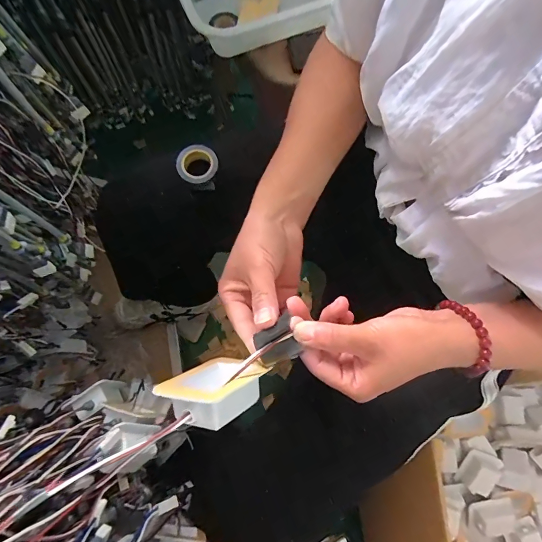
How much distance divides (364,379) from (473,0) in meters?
0.245

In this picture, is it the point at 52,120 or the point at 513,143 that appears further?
the point at 52,120

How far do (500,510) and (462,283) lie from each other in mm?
551

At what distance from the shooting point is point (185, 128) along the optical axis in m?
1.104

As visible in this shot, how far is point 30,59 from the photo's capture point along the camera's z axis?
540 millimetres

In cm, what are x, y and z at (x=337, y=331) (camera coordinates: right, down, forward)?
(5.0, 4.6, 27.3)

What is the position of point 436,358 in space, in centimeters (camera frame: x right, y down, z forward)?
(12.5, 6.7, 27.4)

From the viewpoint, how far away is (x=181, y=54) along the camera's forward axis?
88.9 cm

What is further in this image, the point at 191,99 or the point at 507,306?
the point at 191,99

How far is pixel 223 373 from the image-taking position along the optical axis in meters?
0.277

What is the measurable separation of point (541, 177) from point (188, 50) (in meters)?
0.911

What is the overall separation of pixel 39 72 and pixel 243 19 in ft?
1.110

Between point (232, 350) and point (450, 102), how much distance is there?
2.669 ft

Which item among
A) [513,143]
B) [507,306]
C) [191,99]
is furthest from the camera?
[191,99]

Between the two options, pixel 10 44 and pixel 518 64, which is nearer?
pixel 518 64

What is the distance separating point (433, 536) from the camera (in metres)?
0.600

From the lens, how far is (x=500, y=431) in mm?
673

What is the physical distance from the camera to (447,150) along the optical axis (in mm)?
252

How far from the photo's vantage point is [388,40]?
0.265m

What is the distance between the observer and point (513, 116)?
21.7cm

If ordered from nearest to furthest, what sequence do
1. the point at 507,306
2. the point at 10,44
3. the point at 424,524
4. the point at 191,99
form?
the point at 507,306 → the point at 10,44 → the point at 424,524 → the point at 191,99

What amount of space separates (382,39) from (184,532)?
1.885 feet

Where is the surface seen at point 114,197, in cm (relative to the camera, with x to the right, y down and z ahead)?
(-32.6, -15.2, 75.4)
